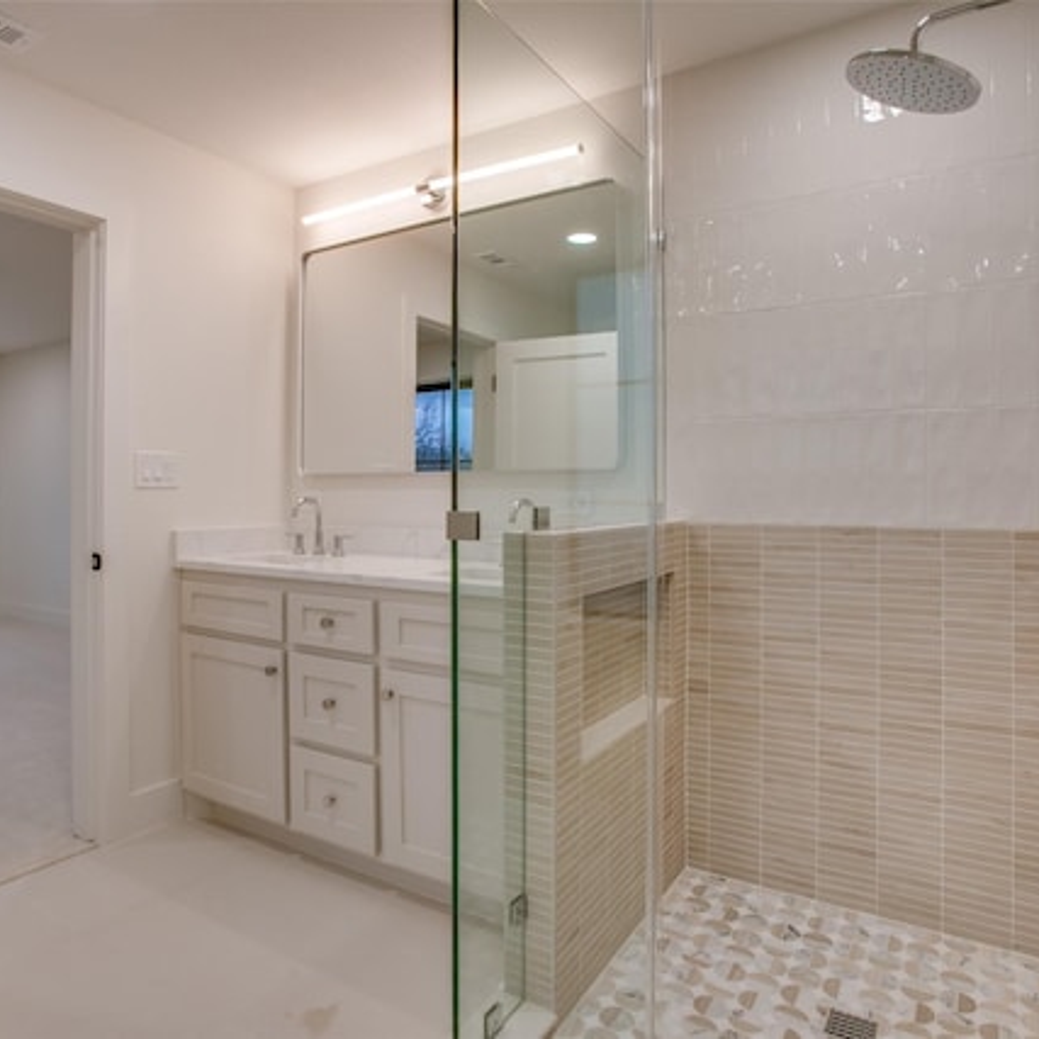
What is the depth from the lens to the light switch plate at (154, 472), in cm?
251.6
